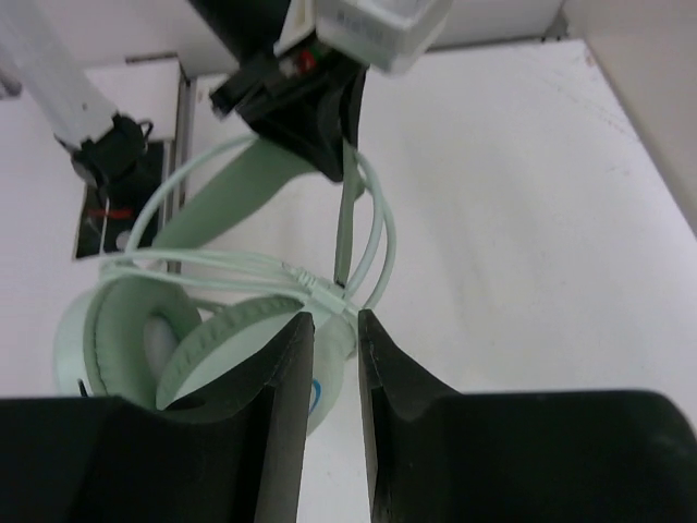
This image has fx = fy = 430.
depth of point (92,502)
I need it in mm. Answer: Close to 34 millimetres.
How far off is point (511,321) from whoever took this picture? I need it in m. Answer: 0.525 metres, roughly.
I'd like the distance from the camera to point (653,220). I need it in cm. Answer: Point (653,220) sits about 58.6 centimetres away.
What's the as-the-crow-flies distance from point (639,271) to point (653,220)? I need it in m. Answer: The distance is about 0.089 metres.
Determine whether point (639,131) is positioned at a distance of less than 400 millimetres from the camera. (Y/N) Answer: N
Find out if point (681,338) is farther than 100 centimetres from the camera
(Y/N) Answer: N
